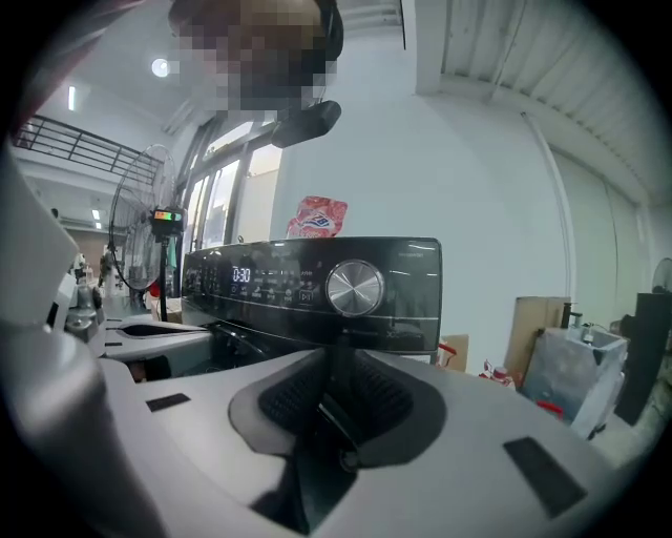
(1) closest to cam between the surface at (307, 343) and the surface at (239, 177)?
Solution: the surface at (307, 343)
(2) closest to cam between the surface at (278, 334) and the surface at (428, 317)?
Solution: the surface at (428, 317)
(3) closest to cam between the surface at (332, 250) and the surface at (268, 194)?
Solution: the surface at (332, 250)
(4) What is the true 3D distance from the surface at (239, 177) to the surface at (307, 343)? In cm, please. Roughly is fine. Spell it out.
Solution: two hundred fifty centimetres
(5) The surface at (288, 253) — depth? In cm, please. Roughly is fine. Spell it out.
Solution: twenty-two centimetres
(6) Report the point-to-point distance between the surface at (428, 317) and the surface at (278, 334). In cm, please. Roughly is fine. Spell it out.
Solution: twenty-one centimetres
